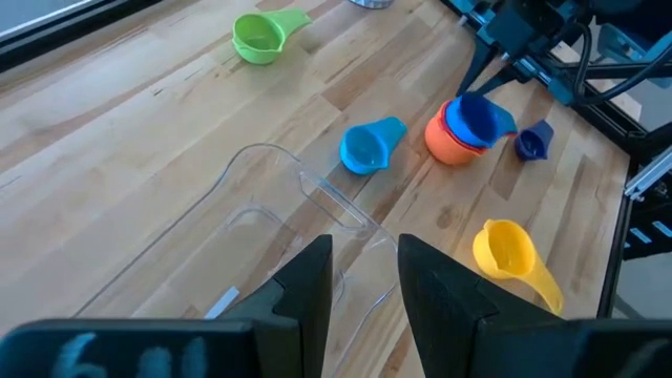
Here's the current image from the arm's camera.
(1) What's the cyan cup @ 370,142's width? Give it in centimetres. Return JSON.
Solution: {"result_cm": 6.2}
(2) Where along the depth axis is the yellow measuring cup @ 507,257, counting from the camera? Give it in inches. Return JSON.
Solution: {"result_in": 17.1}
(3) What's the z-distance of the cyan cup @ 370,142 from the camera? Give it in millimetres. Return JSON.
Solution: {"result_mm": 438}
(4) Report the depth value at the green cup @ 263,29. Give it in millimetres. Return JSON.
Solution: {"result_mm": 461}
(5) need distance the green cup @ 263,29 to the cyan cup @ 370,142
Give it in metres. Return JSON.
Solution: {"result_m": 0.214}
